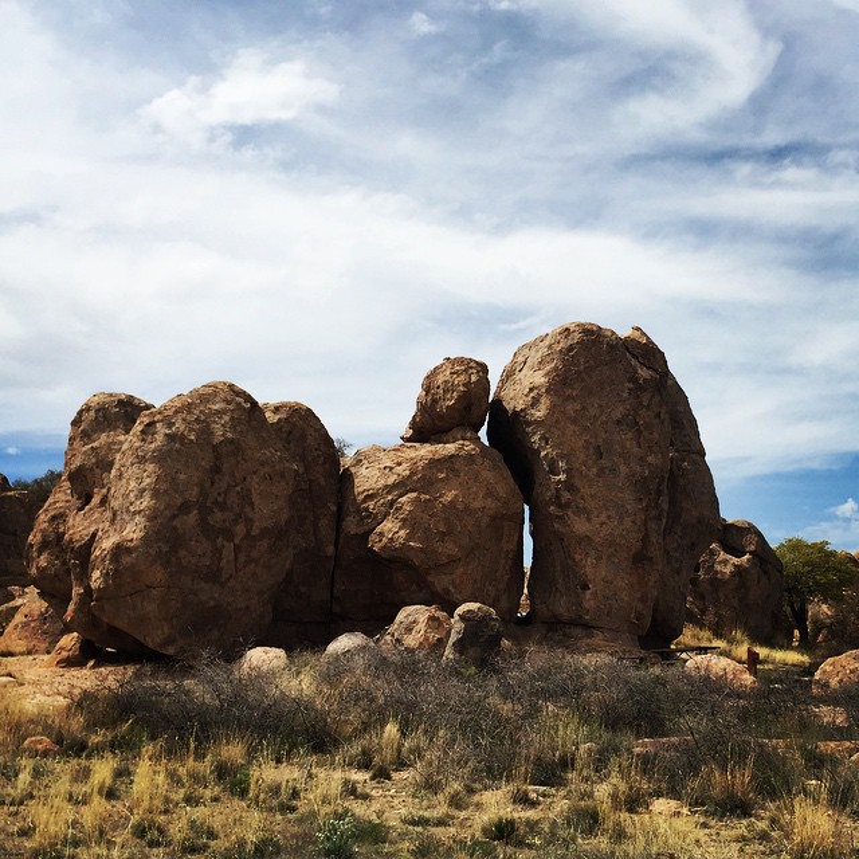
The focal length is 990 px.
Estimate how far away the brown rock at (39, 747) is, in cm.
1030.5
